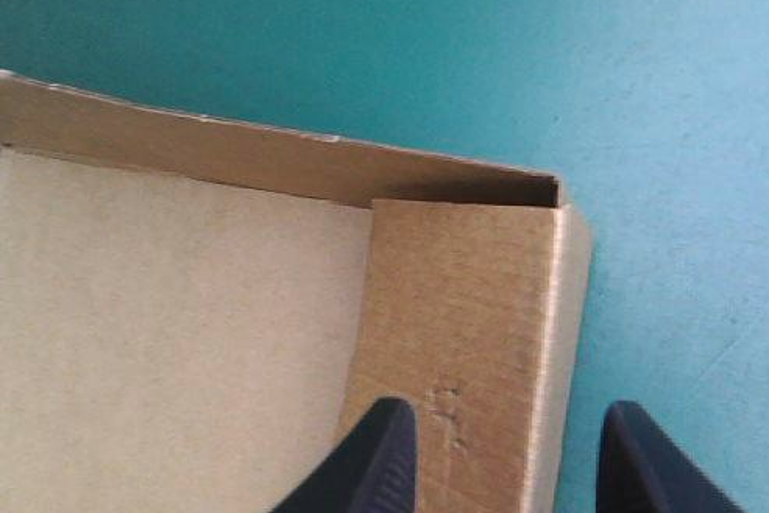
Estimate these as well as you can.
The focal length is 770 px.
Question: how far the box at (220, 284) from gripper fingers
I need it in millimetres. Roughly is fine.
Answer: 252

